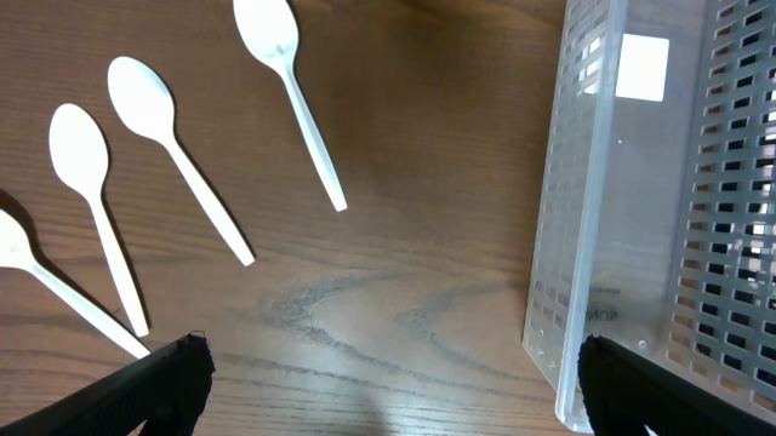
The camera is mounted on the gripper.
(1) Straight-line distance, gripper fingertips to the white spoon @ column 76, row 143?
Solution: ~11.4 in
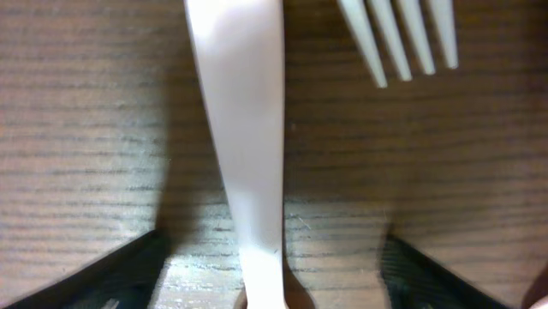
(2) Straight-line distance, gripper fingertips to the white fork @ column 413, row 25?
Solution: ~3.2 in
